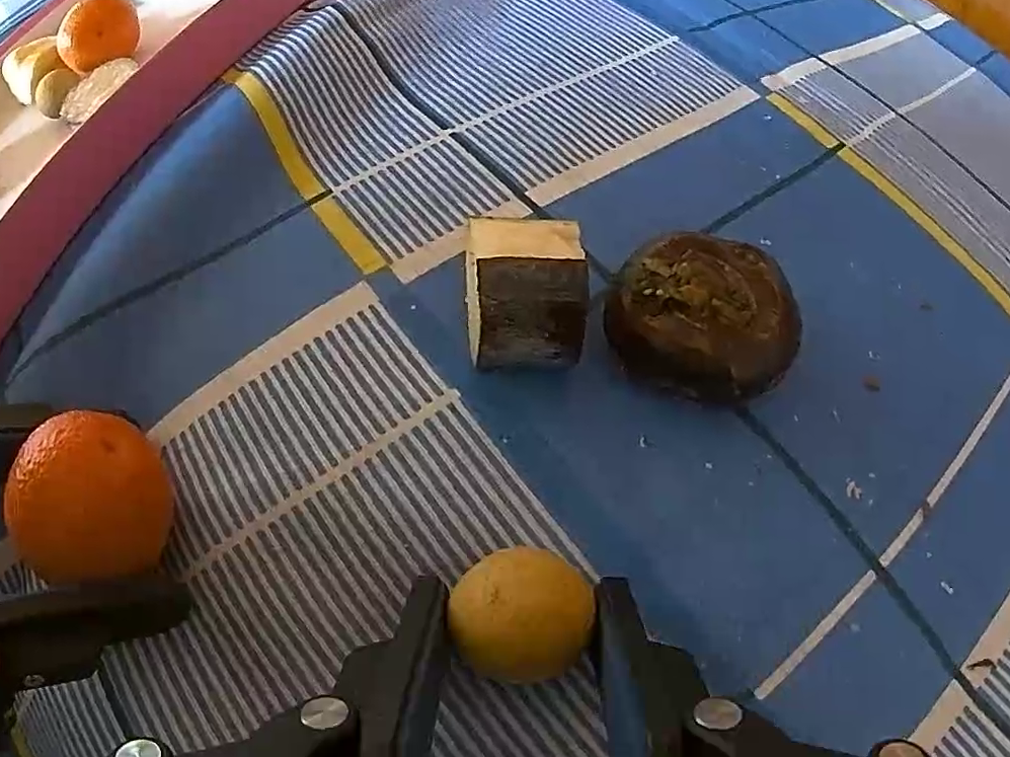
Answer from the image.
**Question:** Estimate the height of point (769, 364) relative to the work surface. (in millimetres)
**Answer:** Its height is 18 mm.

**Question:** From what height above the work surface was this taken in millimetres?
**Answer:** The camera is at 127 mm.

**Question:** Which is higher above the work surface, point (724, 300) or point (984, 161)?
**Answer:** Point (724, 300) is higher.

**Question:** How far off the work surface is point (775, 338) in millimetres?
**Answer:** It's 20 mm up.

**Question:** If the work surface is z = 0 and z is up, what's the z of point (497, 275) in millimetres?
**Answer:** It's 29 mm up.

